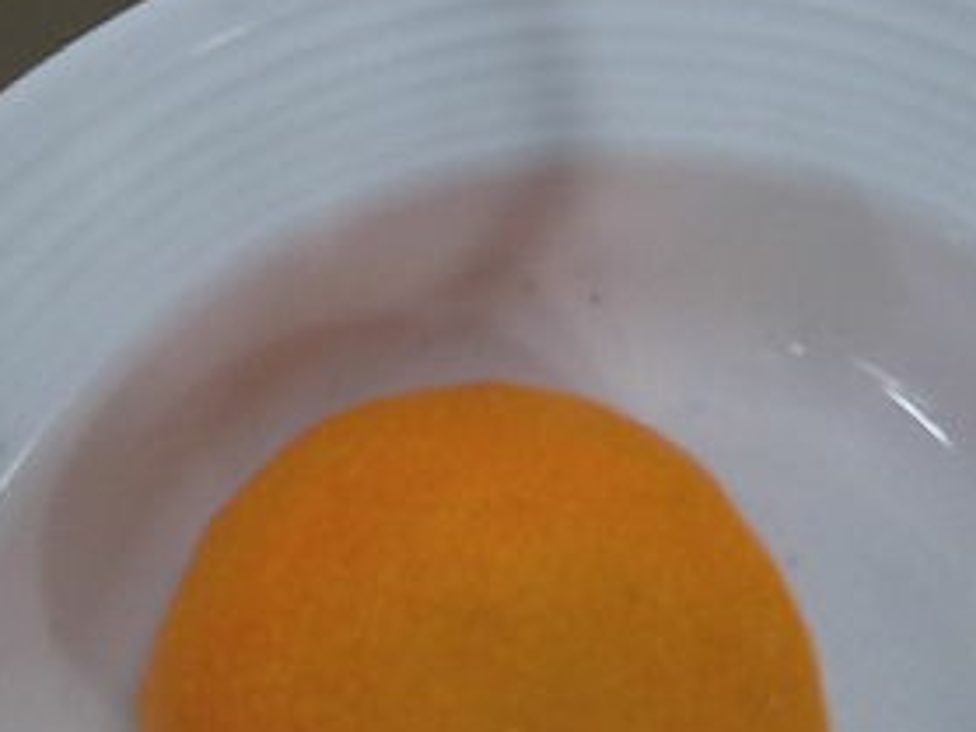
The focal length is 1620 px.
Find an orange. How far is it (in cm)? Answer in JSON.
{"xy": [484, 684], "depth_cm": 15.4}
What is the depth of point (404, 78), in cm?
17.5
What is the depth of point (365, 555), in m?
0.163
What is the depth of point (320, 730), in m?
0.156
